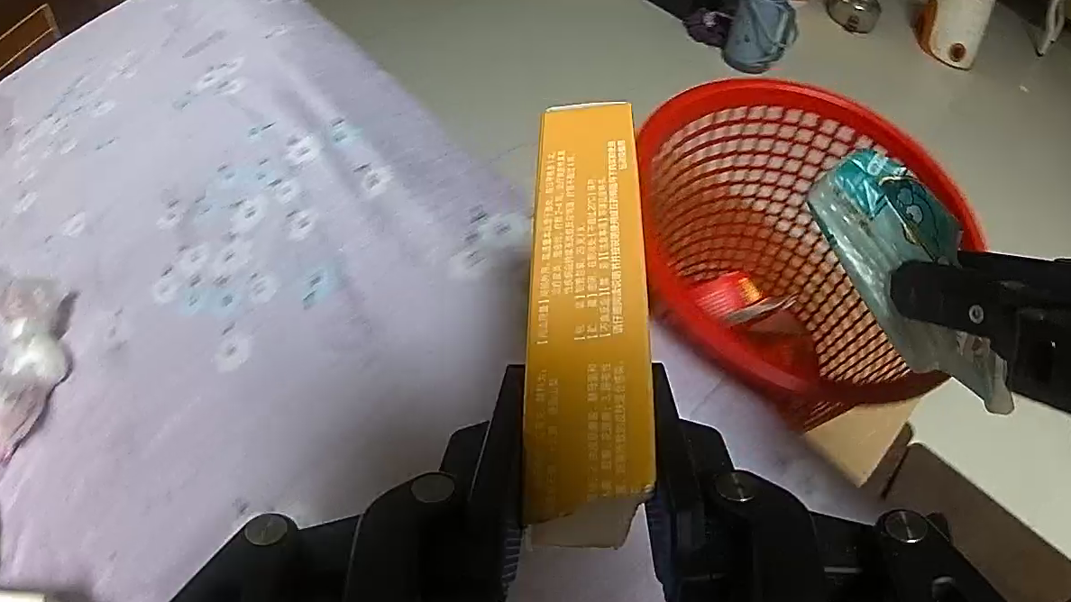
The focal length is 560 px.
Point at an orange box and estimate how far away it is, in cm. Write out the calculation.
Location: (590, 287)
Opposite edges: (527, 325), (647, 325)
Span in pixels = 647 − 527 = 120 px
True span ≈ 2.3 cm
Depth = focal length × true span / span in pixels = 560 × 2.3 / 120 = 10.7 cm
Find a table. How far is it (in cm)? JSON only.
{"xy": [229, 179], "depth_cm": 28.4}
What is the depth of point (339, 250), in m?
0.255
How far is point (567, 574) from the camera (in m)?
0.169
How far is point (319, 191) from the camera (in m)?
0.279
